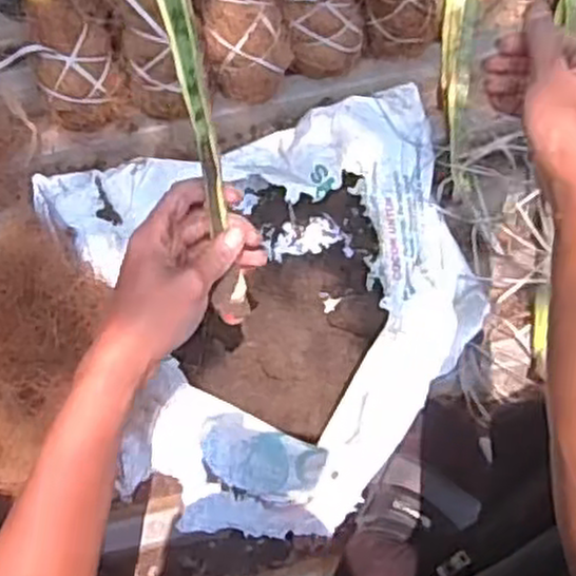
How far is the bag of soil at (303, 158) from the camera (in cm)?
74.7
